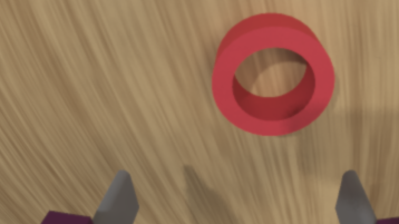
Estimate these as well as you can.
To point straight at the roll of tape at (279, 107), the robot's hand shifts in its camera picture up.
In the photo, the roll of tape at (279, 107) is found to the right of the gripper.
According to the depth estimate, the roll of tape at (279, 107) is thirteen centimetres from the camera.
